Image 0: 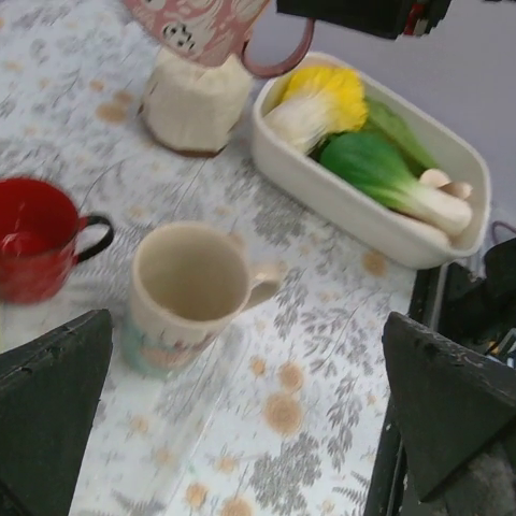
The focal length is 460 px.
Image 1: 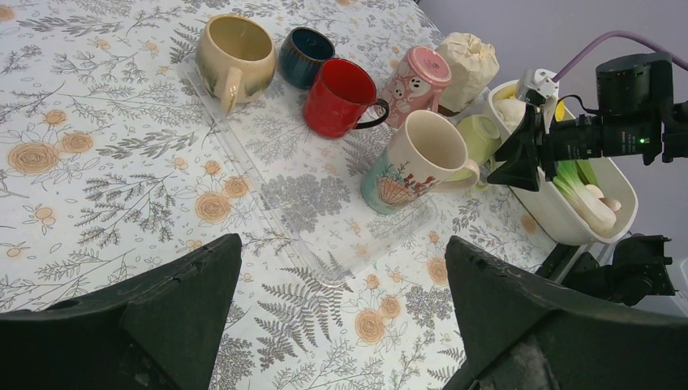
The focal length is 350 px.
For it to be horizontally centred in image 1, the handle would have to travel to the right.
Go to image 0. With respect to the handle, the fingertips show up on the right side of the frame.
